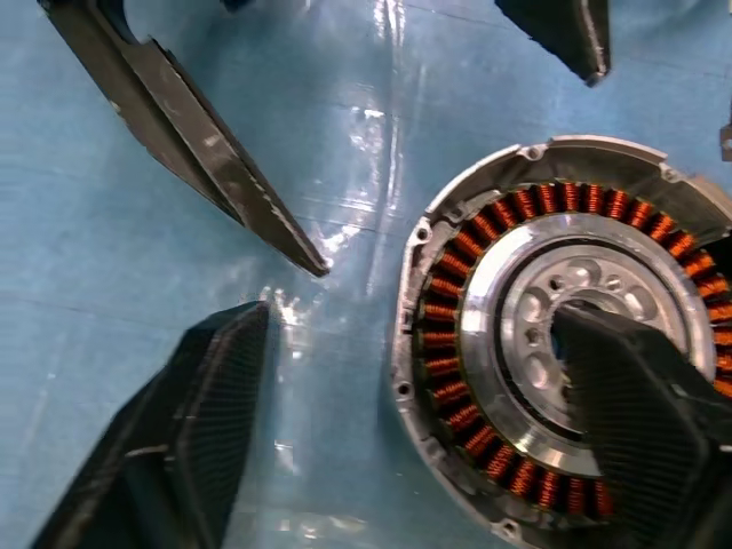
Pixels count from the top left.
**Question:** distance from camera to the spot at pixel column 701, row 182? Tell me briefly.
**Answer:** 10.4 cm from the camera.

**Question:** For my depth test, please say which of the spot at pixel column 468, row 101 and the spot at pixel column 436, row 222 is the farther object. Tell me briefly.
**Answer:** Looks like the spot at pixel column 468, row 101.

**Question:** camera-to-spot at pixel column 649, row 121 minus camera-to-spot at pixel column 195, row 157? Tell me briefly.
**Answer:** 5.2 cm behind.

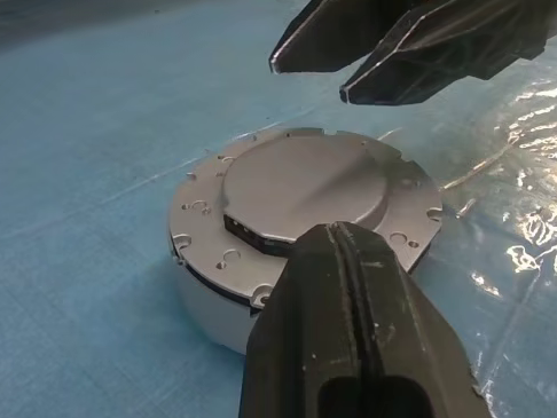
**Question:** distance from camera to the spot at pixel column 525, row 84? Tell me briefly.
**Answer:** 34.6 cm from the camera.

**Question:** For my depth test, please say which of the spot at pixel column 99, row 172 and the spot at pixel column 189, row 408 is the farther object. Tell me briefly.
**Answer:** Looks like the spot at pixel column 99, row 172.

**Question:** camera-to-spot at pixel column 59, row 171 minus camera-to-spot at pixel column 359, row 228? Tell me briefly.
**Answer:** 15.3 cm behind.

